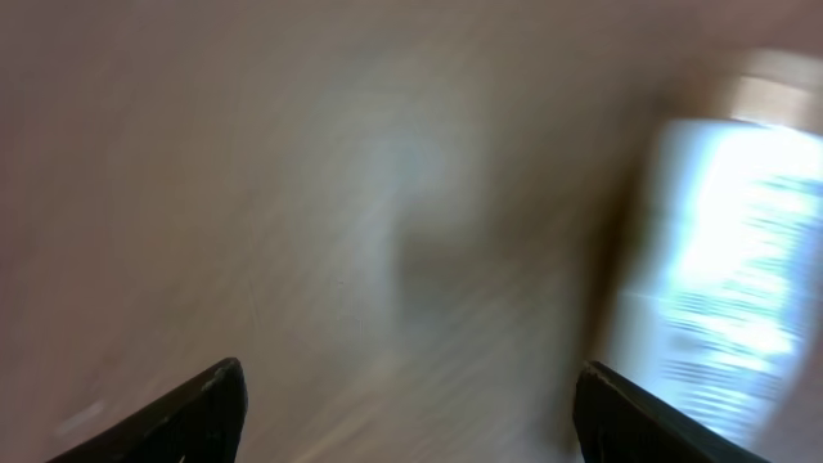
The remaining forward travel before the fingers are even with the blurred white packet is 6.8 cm.
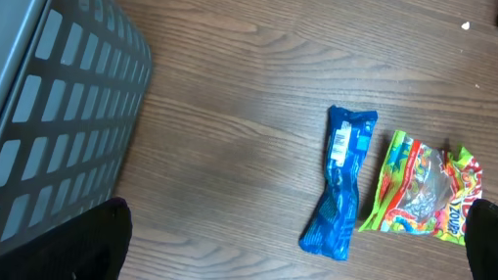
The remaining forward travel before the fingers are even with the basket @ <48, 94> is 10.4 cm.
